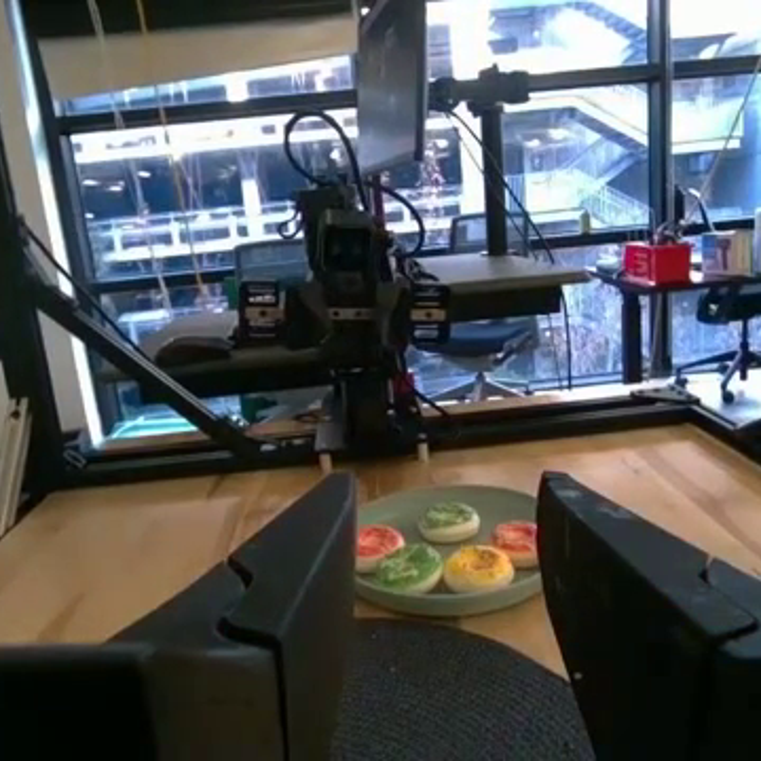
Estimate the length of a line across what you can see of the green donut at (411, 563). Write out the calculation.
Real size ≈ 4.9 cm
Edge pixels: (375, 583), (436, 552)
Size in pixels = √((436 - 375)² + (583 - 552)²) = 68 px
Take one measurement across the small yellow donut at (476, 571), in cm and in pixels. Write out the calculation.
Real size ≈ 4.6 cm
Edge pixels: (444, 569), (512, 569)
Size in pixels = 512 - 444 = 68 px
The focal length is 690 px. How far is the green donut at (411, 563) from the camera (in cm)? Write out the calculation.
Depth = focal length · real size / size in pixels = 690 · 4.9 / 68 = 49.7 cm
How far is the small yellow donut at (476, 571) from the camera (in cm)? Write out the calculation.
Depth = focal length · real size / size in pixels = 690 · 4.6 / 68 = 46.7 cm
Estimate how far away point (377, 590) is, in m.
0.463
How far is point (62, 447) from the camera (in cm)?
73.4
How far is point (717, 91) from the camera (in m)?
3.214
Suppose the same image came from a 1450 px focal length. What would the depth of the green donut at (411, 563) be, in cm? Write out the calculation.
Depth = focal length · real size / size in pixels = 1450 · 4.9 / 68 = 104.5 cm
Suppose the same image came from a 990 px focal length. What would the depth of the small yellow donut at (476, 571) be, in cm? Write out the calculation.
Depth = focal length · real size / size in pixels = 990 · 4.6 / 68 = 67.0 cm
